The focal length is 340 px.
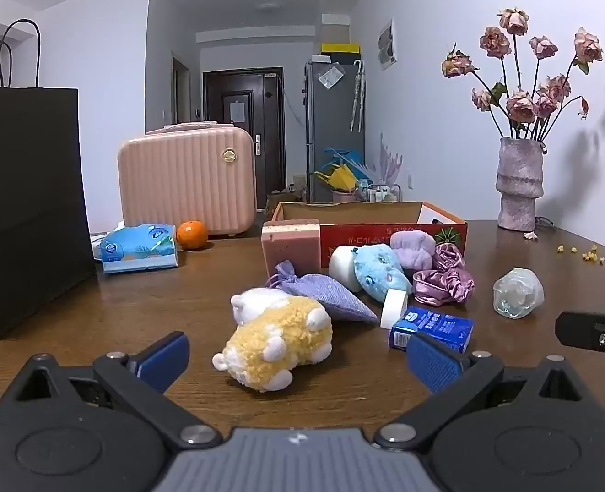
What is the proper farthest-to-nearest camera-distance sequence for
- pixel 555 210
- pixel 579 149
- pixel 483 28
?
pixel 483 28 > pixel 555 210 > pixel 579 149

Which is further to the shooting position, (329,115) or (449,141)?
(329,115)

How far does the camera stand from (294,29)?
13.210ft

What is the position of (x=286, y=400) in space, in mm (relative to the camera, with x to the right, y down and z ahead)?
(-12, 122, 252)

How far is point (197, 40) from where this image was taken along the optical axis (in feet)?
13.16

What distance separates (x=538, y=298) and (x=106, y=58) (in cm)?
329.9

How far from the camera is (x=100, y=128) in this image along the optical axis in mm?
2498

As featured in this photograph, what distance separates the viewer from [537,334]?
31.0 centimetres

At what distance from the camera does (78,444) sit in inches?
1.81

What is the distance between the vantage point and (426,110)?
175.0 centimetres

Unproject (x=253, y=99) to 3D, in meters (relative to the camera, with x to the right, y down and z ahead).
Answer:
(-0.699, -2.117, 4.595)

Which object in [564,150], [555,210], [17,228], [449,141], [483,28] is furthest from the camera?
[449,141]

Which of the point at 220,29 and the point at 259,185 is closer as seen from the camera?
the point at 220,29

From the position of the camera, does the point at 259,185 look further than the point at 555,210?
Yes

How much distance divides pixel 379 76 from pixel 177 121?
8.016 ft

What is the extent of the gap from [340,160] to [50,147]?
2730mm

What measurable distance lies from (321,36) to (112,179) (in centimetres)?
281.8

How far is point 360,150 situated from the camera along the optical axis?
3.21 metres

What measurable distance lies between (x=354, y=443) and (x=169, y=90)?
12.395ft

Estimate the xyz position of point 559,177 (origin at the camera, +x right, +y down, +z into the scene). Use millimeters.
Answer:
(769, -205, 796)

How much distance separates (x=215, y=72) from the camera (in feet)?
14.48

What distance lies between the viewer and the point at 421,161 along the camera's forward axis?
1.91 meters

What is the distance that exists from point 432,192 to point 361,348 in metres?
1.65
